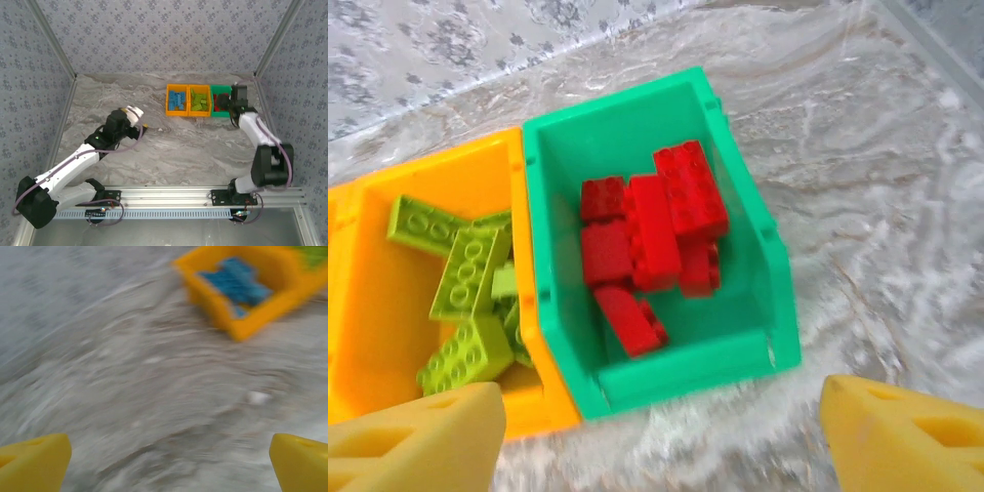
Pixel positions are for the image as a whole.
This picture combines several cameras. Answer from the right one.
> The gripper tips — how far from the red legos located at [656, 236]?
0.141 meters
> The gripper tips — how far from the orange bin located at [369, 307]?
0.220 meters
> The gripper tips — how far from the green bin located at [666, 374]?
0.117 meters
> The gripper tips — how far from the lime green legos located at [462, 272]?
0.214 meters
